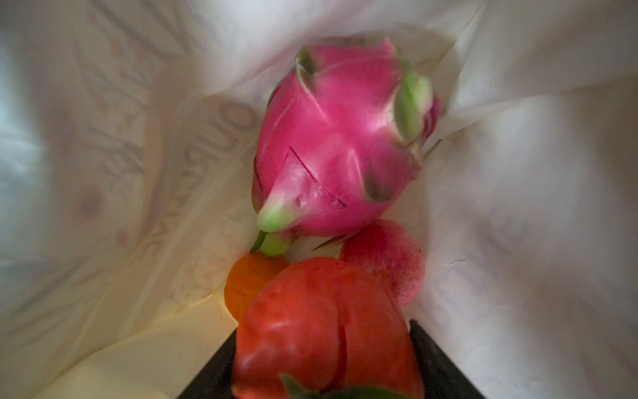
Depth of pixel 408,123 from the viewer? 3.2 inches
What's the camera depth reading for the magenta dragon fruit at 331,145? 3.2 inches
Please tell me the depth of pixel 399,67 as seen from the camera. 3.3 inches
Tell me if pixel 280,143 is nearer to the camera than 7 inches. yes
